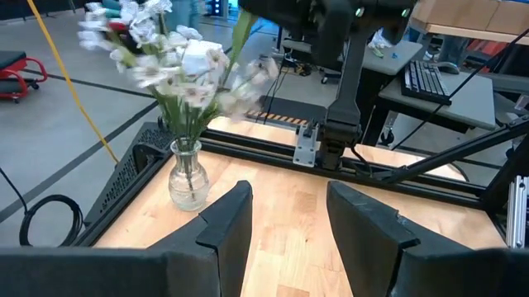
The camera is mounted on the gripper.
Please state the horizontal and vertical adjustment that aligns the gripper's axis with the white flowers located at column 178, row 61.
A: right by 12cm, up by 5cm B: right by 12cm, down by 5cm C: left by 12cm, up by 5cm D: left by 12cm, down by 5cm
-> C: left by 12cm, up by 5cm
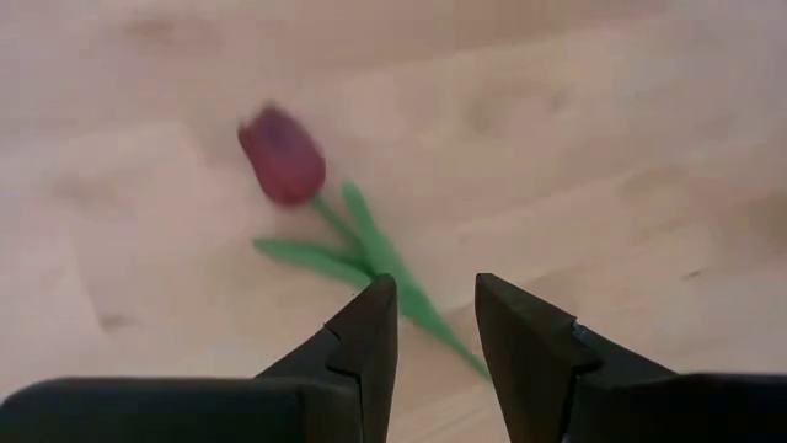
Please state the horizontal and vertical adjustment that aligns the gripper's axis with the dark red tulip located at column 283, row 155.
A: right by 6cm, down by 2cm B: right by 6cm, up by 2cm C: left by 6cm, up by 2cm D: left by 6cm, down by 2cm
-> C: left by 6cm, up by 2cm
